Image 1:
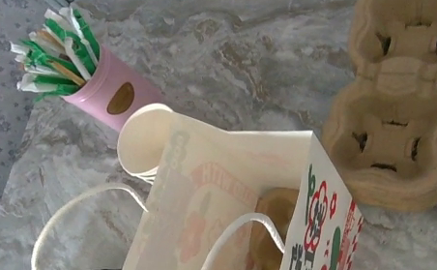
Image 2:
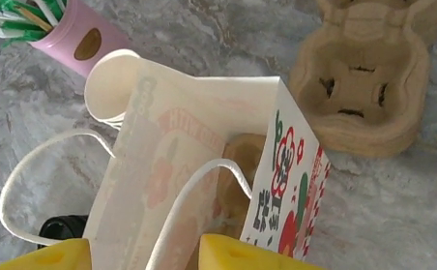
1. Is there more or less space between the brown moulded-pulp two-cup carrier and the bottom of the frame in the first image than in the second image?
less
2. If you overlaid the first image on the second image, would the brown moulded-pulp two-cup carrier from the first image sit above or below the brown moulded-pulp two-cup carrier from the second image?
below
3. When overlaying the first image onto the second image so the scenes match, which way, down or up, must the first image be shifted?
up
